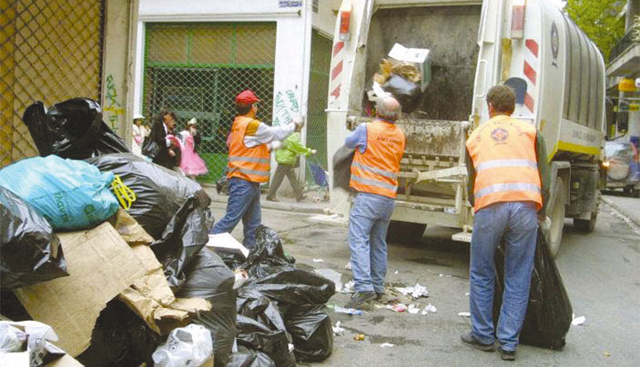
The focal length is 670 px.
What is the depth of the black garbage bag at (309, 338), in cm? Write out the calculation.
Edge pixels: (308, 306), (308, 362)
Real size ≈ 32.7 cm
Size in pixels = 362 - 306 = 56 px
Distance from the camera = focal length × real size / size in pixels = 670 × 32.7 / 56 = 391.2 cm
